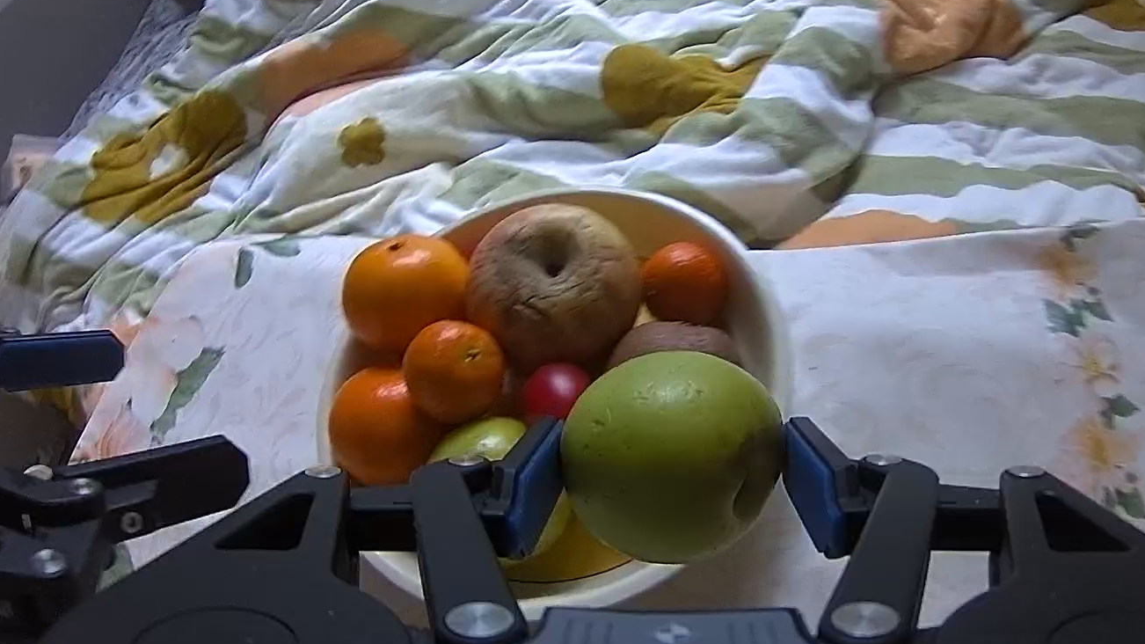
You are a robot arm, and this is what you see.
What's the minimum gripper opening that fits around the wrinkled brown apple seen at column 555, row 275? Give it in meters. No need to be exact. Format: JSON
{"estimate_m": 0.06}

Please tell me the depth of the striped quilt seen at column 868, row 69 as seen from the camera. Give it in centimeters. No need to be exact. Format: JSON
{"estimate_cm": 64}

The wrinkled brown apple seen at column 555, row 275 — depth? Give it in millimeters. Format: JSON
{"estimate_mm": 242}

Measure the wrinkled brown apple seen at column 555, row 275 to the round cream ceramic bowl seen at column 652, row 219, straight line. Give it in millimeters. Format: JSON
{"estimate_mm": 65}

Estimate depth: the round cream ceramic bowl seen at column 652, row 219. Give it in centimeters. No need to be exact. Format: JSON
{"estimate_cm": 29}

